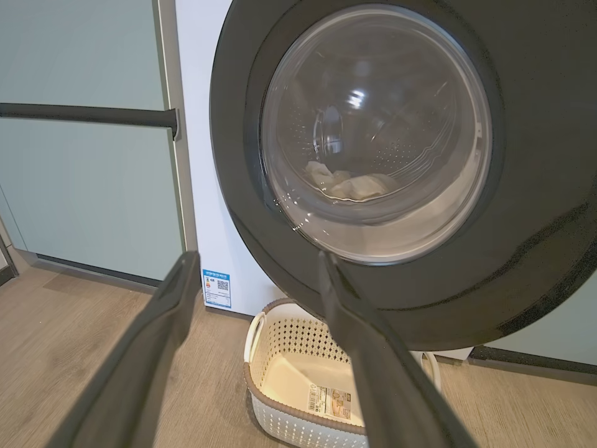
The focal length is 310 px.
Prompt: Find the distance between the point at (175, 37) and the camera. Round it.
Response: Roughly 44 cm

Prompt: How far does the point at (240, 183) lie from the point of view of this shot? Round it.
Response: Roughly 52 cm

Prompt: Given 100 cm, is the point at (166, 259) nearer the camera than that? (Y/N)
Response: Y

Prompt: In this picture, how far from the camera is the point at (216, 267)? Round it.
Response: Roughly 67 cm

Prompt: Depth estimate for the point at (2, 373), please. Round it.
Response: Roughly 59 cm

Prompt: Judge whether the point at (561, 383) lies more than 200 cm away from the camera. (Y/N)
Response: N

